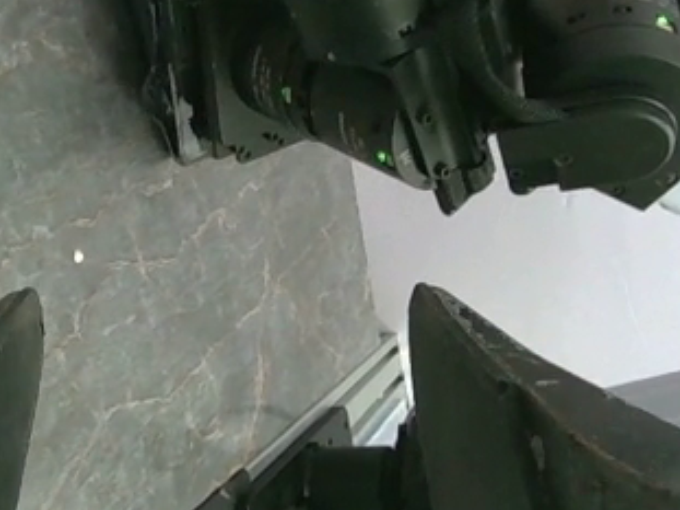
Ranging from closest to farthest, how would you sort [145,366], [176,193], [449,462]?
1. [449,462]
2. [145,366]
3. [176,193]

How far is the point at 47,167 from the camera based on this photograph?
38.1 cm

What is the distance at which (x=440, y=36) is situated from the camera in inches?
11.49

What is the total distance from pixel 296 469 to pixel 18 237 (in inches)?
11.39

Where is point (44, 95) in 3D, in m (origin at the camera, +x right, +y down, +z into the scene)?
(-0.138, -0.074, 0.385)

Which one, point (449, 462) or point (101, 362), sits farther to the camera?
point (101, 362)

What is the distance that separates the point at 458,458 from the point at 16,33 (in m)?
0.32

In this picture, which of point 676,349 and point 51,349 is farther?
point 676,349

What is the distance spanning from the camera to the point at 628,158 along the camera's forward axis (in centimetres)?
29.2

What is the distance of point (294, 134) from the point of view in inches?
16.48

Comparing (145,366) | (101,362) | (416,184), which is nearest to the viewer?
(416,184)

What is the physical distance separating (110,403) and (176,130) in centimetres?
13.6

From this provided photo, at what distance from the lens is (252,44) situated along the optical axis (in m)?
0.36

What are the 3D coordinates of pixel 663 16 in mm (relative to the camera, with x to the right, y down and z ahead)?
(107, -80, 294)

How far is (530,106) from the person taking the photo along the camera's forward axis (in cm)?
29.1

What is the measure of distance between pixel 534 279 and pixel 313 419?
29.2 cm

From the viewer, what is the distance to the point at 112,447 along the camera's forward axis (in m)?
0.41

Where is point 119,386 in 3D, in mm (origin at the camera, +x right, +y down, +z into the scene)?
(-110, 65, 419)

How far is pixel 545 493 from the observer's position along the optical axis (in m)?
0.09

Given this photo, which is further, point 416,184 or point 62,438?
point 62,438

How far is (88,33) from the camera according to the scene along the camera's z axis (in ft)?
1.39

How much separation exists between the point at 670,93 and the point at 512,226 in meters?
0.55

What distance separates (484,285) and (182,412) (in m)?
0.45
